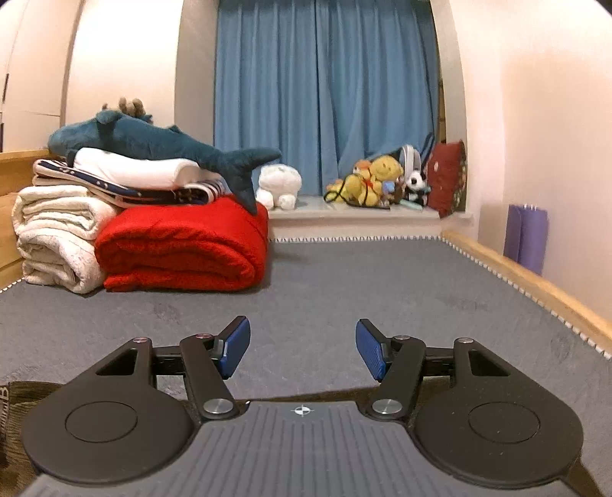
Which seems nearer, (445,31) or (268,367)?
(268,367)

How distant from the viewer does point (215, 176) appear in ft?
3.482

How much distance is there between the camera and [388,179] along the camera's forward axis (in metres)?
1.444

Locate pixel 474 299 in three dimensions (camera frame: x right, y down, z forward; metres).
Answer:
(0.495, 0.123, 0.713)

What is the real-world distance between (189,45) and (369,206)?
1369 millimetres

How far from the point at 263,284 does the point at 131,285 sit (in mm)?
460

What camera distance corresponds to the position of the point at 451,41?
3.621 feet

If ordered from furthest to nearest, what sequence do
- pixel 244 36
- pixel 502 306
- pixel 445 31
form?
pixel 244 36 → pixel 445 31 → pixel 502 306

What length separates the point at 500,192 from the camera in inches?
49.49

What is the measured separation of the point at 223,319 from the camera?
700 mm

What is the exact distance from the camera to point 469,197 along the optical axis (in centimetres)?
128.3

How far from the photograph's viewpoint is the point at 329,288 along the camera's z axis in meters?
0.856

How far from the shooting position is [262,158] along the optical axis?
877 millimetres

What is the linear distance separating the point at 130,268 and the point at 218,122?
4.548ft

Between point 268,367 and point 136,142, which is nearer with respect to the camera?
point 268,367

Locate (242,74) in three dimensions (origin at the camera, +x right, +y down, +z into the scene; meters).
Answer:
(-0.431, -1.306, 1.729)

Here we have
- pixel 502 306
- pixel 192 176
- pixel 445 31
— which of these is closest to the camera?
pixel 502 306

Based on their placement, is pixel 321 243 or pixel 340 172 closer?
pixel 321 243

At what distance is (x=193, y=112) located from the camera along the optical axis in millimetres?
1431

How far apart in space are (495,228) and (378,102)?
47.11 inches

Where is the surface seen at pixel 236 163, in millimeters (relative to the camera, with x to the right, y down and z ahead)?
(-221, -312, 905)

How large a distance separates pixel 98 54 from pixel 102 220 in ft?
3.929

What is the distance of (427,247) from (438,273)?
0.334 metres
